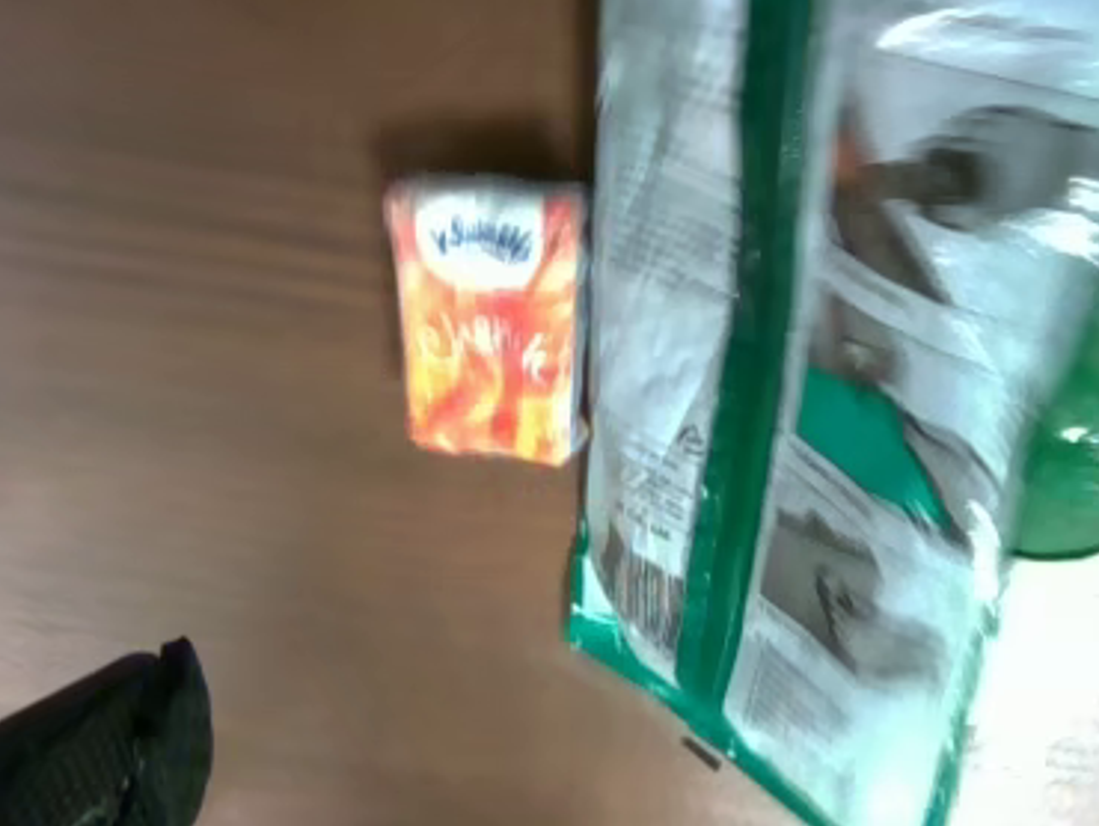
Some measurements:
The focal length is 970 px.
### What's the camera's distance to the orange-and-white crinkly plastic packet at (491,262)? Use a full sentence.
In this image, the depth of the orange-and-white crinkly plastic packet at (491,262) is roughly 24.7 cm.

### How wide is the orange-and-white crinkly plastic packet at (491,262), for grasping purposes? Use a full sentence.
The physical width of the orange-and-white crinkly plastic packet at (491,262) comes out to 4.7 cm.

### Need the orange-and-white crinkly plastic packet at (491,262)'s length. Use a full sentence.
At full length, the orange-and-white crinkly plastic packet at (491,262) measures close to 7.8 cm.

